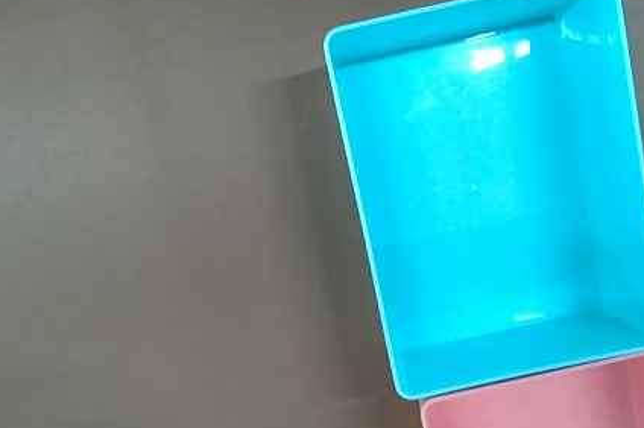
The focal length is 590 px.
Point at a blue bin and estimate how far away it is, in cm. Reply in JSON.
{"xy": [488, 116], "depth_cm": 57.9}
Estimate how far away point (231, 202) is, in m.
0.593
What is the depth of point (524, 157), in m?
0.584
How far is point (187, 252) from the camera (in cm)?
59.9
